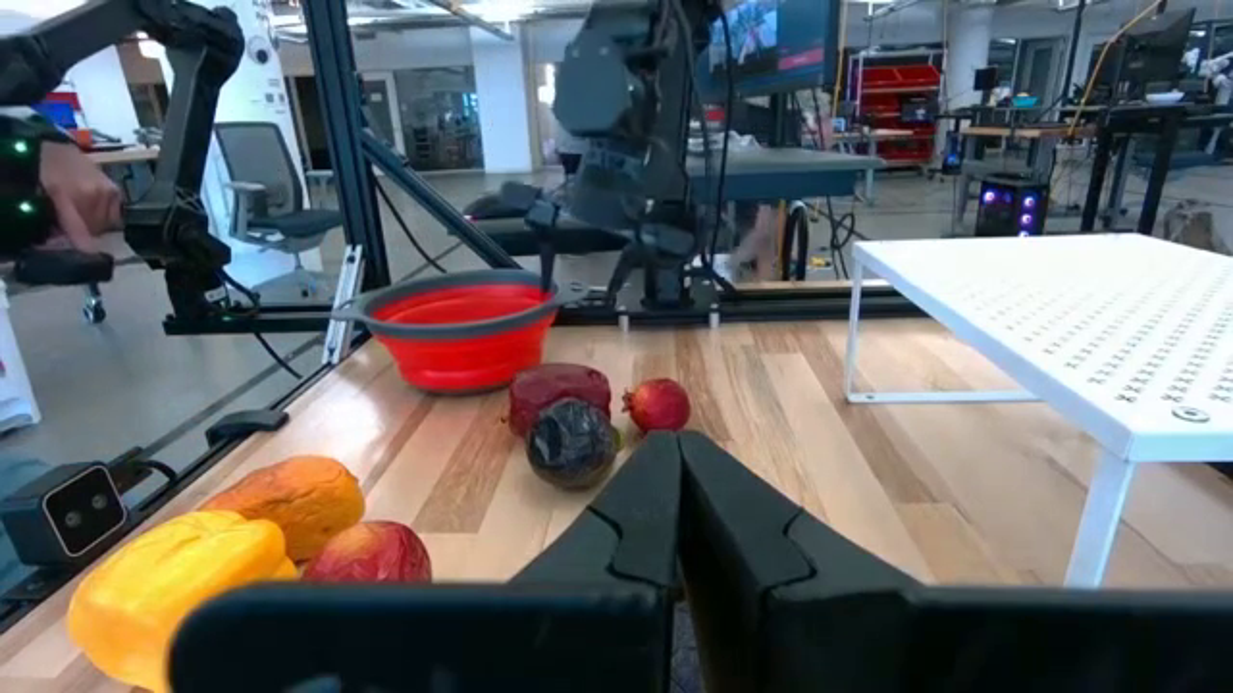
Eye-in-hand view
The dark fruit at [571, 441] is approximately 5.7 cm in width.
